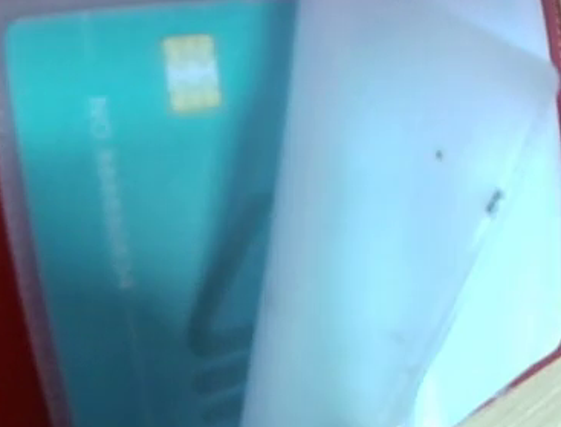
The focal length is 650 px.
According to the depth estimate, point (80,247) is 9 cm from the camera.
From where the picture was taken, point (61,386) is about 9 cm away.
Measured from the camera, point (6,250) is 8 cm away.
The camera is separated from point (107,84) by 9 cm.
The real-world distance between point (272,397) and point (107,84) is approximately 5 cm.
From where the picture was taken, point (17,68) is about 8 cm away.
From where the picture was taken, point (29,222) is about 8 cm away.
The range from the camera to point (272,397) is 9 cm.
